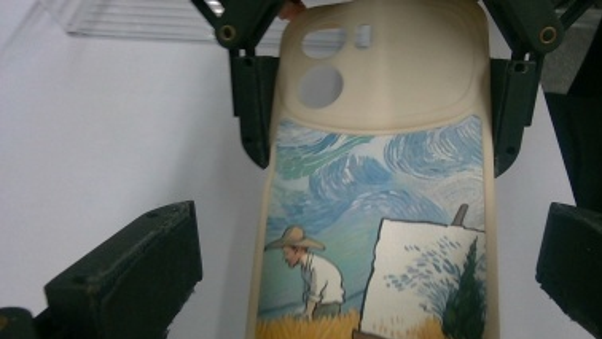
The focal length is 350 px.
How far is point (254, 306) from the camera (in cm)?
11.7
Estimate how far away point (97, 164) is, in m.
0.227
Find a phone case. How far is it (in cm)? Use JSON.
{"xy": [375, 231], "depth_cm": 11.8}
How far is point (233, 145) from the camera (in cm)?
23.6
